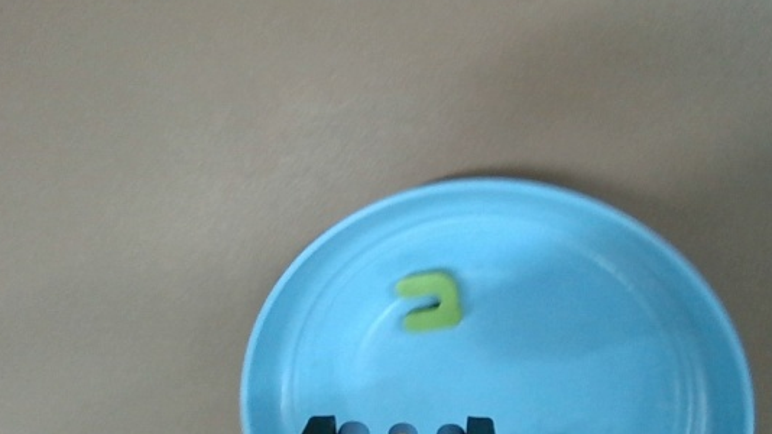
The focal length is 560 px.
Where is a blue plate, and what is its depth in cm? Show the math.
Pixel: (594, 345)
Opposite edges: (265, 303), (751, 388)
Span in the image = sqrt((751 - 265)**2 + (388 - 303)**2) = 493 px
Physical span ~ 18.3 cm
Distance from the camera = focal length * physical span / span in the image = 560 * 18.3 / 493 = 20.8 cm
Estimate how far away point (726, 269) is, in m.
0.221
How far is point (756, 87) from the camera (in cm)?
20.5
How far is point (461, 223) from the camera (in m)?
0.221
